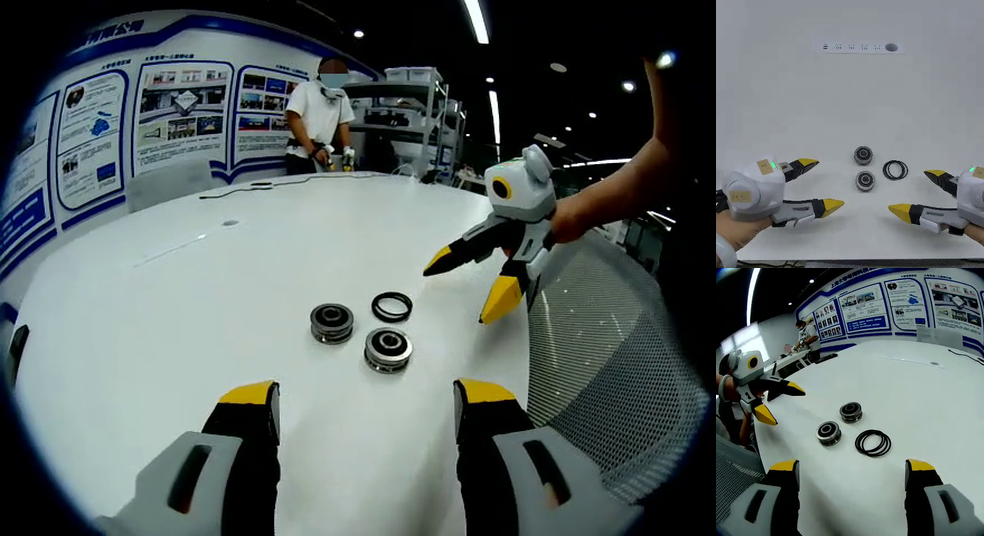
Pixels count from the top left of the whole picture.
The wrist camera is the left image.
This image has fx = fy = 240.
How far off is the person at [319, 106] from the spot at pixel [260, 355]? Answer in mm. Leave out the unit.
1723
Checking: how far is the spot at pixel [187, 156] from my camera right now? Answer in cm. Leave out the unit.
144.3
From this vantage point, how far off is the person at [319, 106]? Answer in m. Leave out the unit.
1.345
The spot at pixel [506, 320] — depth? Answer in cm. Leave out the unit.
26.4
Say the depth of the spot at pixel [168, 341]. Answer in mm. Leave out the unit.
174
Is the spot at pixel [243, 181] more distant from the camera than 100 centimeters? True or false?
true
